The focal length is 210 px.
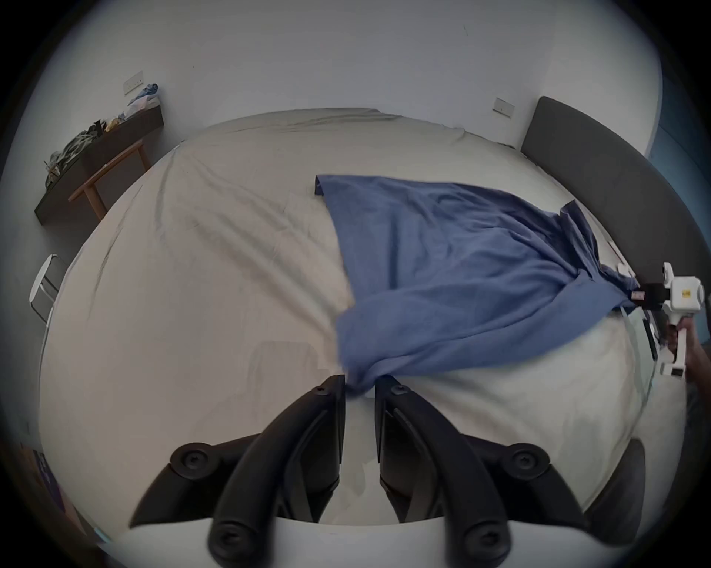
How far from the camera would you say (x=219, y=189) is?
0.306 metres

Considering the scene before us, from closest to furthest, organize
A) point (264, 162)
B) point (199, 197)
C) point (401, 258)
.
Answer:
1. point (401, 258)
2. point (199, 197)
3. point (264, 162)

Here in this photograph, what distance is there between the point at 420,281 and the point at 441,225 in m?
0.117

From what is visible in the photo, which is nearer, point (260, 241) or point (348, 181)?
point (260, 241)

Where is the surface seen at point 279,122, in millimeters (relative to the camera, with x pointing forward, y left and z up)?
(621, 293, 624)

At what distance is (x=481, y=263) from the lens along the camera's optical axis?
0.224 m

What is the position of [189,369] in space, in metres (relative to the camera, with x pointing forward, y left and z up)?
(0.138, 0.147, -0.075)

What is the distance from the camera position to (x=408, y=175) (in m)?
0.375

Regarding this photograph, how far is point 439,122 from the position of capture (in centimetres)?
91.6

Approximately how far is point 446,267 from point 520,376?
0.477 feet

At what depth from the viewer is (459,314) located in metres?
0.175

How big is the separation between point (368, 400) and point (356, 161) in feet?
1.410

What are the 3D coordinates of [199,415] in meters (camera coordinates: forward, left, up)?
(0.118, 0.128, -0.107)

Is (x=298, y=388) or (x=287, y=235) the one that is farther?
(x=287, y=235)

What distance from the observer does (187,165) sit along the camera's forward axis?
0.392 metres

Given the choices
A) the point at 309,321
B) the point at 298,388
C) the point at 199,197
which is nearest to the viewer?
the point at 298,388

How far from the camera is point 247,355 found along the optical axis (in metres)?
0.155

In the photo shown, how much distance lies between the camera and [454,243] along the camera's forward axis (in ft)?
0.829

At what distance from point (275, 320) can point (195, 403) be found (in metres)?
0.105

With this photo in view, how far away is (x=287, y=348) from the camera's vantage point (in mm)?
163

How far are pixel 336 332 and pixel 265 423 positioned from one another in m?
0.094

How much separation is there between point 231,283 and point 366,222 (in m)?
0.175

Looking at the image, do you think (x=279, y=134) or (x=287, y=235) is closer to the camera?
(x=287, y=235)
